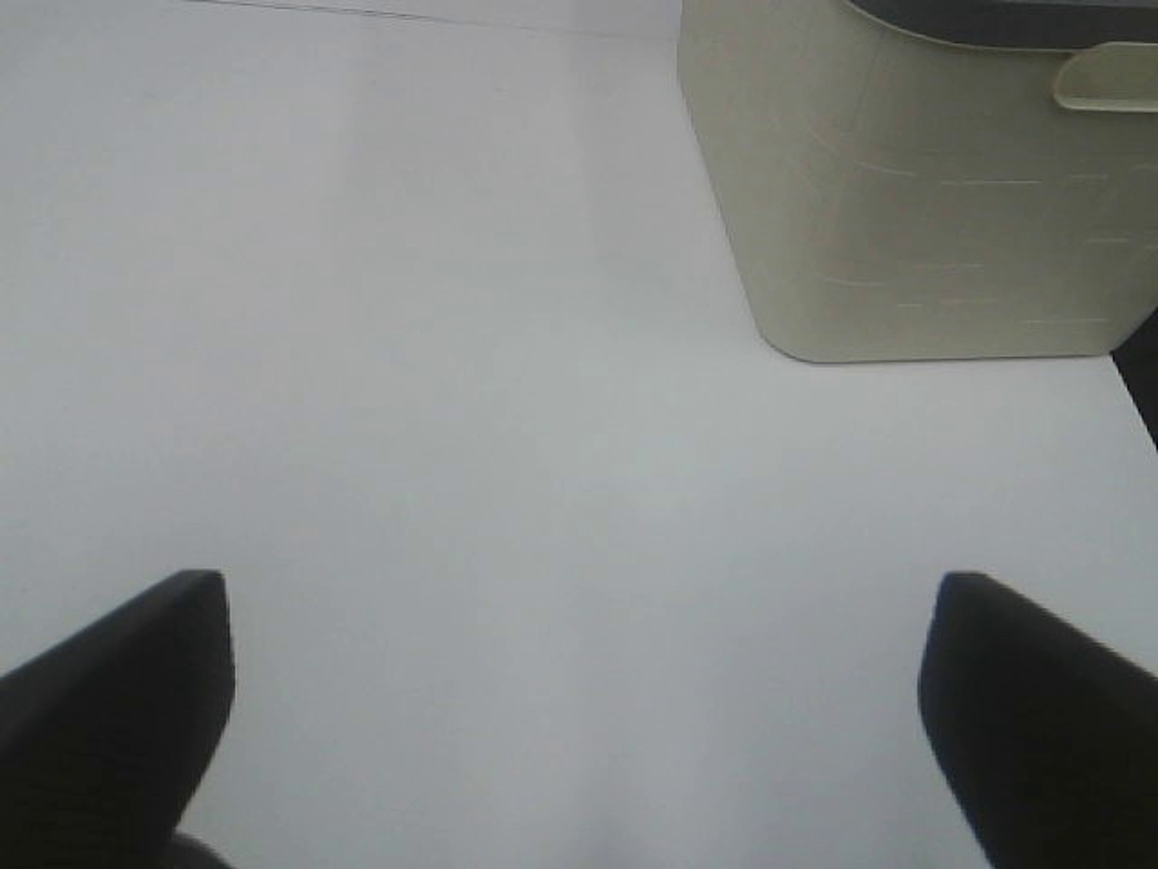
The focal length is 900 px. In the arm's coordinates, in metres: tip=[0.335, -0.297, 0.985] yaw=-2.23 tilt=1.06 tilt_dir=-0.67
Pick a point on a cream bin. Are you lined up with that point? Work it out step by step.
Cream bin: at (941, 181)
Spot straight below the gripper: below the image
Error right in the image ≈ 0.156 m
Error up in the image ≈ 0.254 m
Image right, in the arm's axes = (cos(yaw), sin(yaw)) = (cos(-2.23), sin(-2.23)) = (-0.612, -0.790)
Image up, in the arm's axes = (-sin(yaw), cos(yaw)) = (0.790, -0.612)
Move = error right × image right + error up × image up = 0.156 × (-0.612, -0.790) + 0.254 × (0.790, -0.612) = (0.105, -0.279) m
Target = tip + move = (0.335, -0.297) + (0.105, -0.279) = (0.440, -0.576) m
Distance to move = √(0.105² + (-0.279)²) = 0.298 m
Lined up (within 0.02 m)? 0.298 ≥ 0.02, so no
